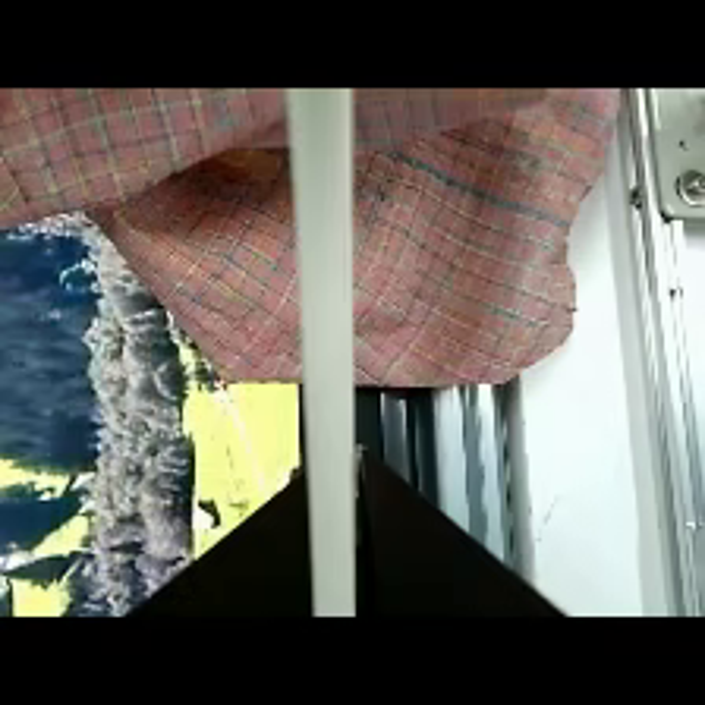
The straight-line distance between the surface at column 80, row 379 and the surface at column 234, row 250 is 8cm.
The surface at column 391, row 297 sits 35cm from the camera.
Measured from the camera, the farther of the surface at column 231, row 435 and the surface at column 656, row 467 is the surface at column 656, row 467.
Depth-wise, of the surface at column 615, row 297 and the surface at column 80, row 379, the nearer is the surface at column 80, row 379.
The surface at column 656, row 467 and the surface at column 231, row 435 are 22cm apart.
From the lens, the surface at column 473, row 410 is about 36cm away.
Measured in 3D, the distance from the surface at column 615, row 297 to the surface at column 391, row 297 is 13cm.
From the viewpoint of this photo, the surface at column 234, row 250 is 32cm away.
